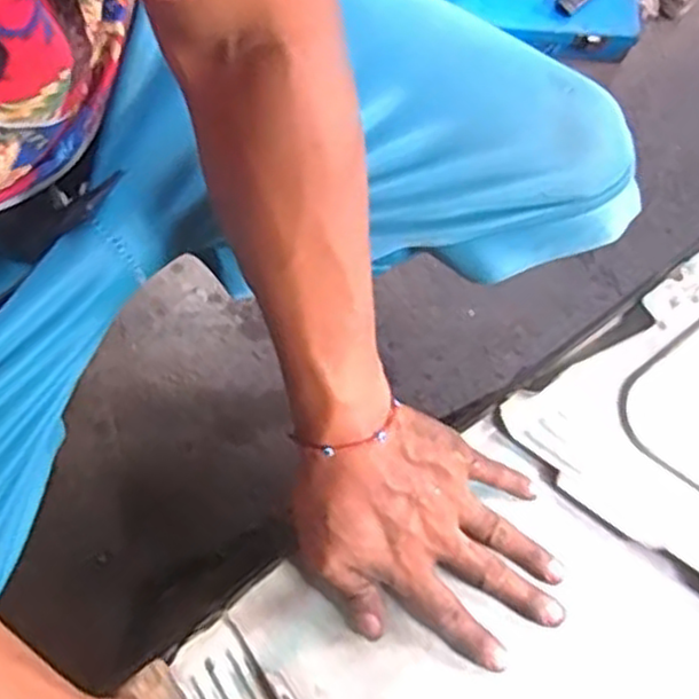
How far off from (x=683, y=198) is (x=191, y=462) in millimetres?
536

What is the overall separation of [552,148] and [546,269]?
1.004 feet

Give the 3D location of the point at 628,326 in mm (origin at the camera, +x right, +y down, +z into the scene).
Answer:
(203, -19, 582)

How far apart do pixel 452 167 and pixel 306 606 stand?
0.290 meters

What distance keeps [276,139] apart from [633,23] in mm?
581

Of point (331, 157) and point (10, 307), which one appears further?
point (10, 307)

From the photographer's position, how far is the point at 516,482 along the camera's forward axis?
0.545m

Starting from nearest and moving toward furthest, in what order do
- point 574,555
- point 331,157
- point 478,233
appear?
point 331,157, point 478,233, point 574,555

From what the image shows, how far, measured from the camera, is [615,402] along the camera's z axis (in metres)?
0.577

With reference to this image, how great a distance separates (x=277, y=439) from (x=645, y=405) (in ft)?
1.025

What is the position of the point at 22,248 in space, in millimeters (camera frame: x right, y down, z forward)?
(-200, -64, 488)

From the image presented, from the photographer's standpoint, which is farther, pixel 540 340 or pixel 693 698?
pixel 540 340

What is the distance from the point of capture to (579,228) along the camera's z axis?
51.2cm

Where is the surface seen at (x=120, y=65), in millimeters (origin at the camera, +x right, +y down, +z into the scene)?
(-137, -170, 457)

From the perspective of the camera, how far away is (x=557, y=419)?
568 mm

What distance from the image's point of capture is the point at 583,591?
552 millimetres

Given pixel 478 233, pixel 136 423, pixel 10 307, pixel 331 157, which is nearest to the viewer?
pixel 331 157

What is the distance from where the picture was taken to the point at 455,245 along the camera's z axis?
0.509 metres

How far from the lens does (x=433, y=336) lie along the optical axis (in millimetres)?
754

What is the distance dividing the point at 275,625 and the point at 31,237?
285mm

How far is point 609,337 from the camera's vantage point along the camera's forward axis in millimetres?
587

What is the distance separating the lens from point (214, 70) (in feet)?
1.086

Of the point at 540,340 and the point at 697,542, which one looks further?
the point at 540,340
